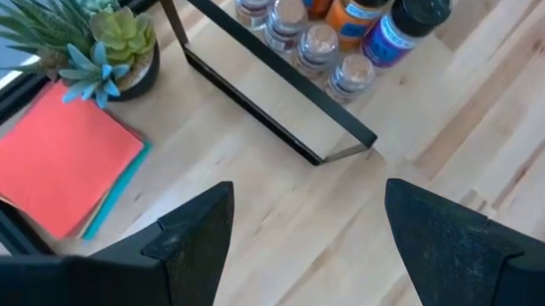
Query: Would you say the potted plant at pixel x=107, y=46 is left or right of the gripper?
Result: Left, no doubt.
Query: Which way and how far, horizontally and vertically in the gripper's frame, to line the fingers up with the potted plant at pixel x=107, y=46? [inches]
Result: The gripper should go 6.9 in left and 1.3 in up.
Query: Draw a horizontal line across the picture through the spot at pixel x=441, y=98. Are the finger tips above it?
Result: No.
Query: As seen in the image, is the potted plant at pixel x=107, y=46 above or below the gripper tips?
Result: In the image, the potted plant at pixel x=107, y=46 is above the gripper tips.
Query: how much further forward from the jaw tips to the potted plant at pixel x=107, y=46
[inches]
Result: 8.7 in ahead.
